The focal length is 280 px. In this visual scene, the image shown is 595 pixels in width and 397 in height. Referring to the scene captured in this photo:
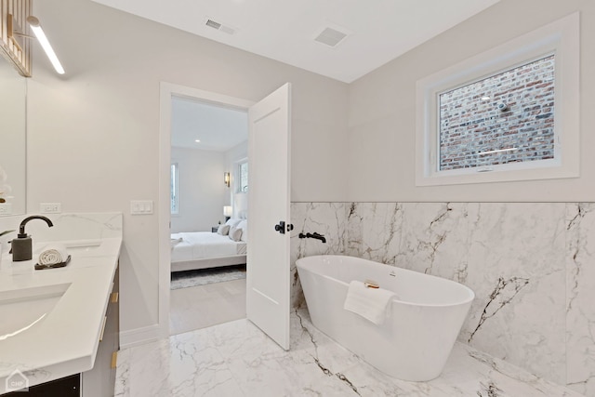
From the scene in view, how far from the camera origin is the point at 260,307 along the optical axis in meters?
2.53

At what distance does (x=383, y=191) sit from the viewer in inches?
117

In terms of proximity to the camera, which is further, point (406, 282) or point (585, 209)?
point (406, 282)

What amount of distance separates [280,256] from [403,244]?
4.18 feet

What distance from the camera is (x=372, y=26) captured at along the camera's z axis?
236 cm

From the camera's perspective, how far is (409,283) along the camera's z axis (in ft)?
7.94

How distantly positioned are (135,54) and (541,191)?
318 centimetres

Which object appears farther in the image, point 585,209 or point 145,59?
point 145,59

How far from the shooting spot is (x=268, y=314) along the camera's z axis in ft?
7.91

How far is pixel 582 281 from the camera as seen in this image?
169 cm

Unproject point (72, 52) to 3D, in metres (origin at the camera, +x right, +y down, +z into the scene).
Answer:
(-1.65, -1.07, 2.05)

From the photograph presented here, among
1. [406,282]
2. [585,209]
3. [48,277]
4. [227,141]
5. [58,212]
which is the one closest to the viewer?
[48,277]

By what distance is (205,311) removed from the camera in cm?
291

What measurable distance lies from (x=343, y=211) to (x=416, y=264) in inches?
40.7

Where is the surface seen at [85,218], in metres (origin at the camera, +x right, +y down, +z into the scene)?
(-1.56, 0.14, 2.07)

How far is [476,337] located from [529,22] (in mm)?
2323

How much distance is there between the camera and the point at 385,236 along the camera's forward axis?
292 centimetres

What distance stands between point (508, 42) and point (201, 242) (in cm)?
437

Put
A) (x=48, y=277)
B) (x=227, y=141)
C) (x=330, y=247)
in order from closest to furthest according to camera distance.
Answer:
(x=48, y=277), (x=330, y=247), (x=227, y=141)

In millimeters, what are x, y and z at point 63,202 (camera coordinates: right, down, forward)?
(-1689, 27, 2018)

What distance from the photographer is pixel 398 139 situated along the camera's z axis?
2820mm

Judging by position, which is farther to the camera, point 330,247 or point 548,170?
point 330,247

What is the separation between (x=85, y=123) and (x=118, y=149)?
0.27m
